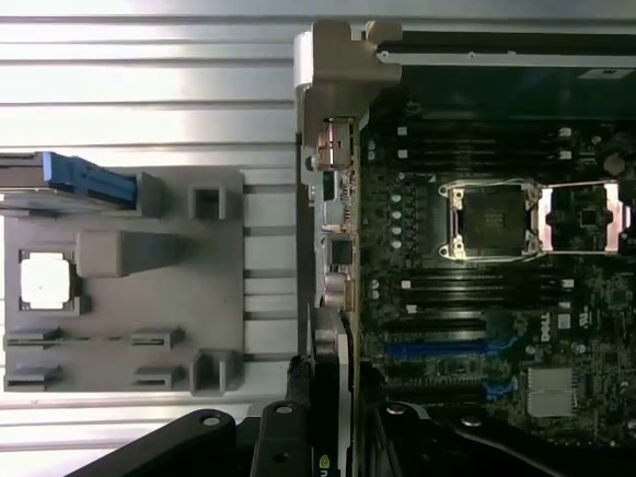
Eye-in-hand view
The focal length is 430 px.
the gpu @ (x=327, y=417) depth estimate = 13 centimeters.
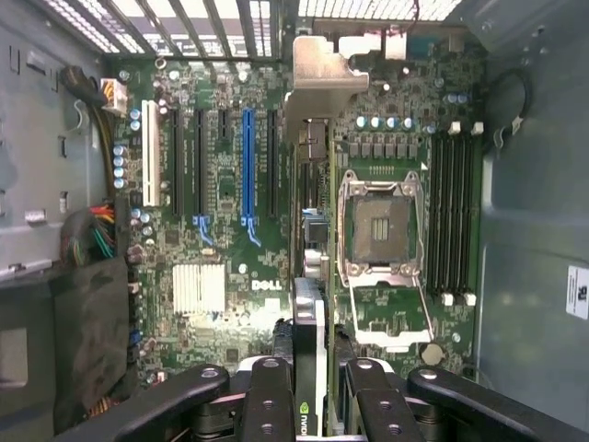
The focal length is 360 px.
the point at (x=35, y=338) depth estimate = 19 centimeters.
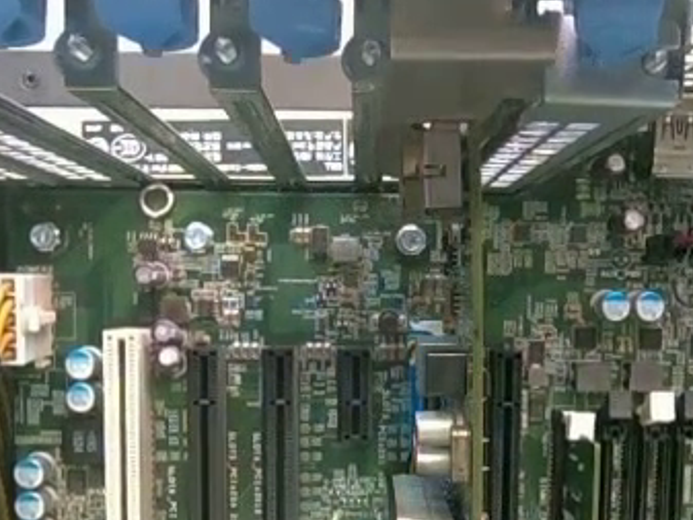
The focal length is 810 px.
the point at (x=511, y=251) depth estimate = 23 centimeters.
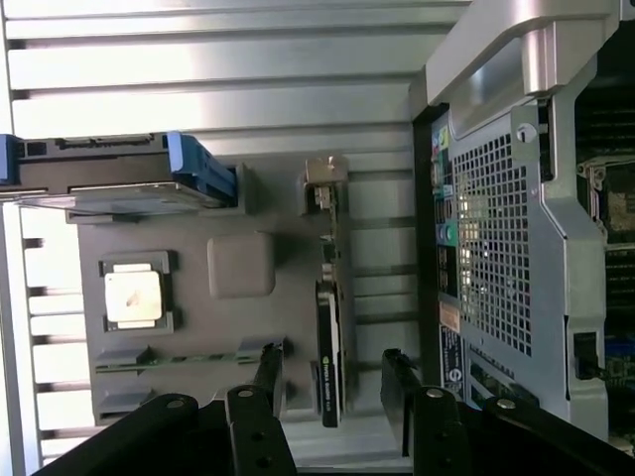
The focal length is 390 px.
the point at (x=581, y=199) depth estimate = 31 centimeters.
